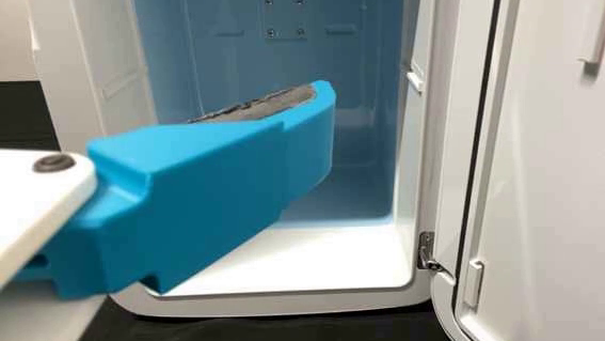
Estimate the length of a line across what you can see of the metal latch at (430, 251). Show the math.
Physical size ≈ 2.8 cm
Endpoints: (430, 232), (430, 269)
Size in pixels = 269 - 232 = 37 px
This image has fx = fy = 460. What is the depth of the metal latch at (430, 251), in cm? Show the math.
Distance = focal length × physical size / size in pixels = 460 × 2.8 / 37 = 34.8 cm
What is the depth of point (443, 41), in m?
0.274
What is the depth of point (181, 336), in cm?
36.9
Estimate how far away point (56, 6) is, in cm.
26.0
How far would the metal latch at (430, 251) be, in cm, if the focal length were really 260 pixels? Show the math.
Distance = focal length × physical size / size in pixels = 260 × 2.8 / 37 = 19.7 cm
